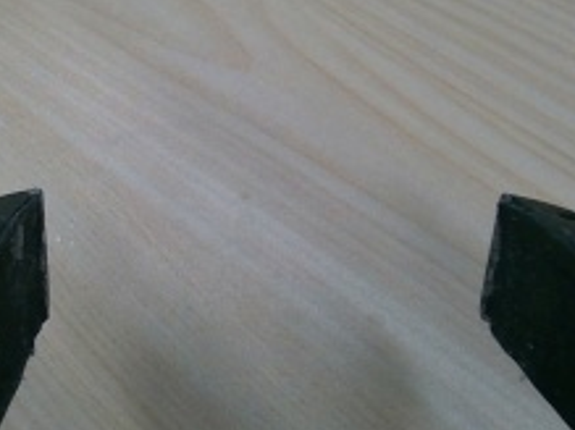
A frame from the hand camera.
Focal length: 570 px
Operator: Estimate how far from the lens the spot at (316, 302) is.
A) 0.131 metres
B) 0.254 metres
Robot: A
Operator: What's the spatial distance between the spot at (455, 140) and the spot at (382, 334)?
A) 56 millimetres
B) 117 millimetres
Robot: A
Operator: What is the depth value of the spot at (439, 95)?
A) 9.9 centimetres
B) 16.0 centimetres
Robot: B
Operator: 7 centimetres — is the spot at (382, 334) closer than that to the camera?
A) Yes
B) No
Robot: B
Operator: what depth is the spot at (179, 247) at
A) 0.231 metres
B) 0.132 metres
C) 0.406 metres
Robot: B
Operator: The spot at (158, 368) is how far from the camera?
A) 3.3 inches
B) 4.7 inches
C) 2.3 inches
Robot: B
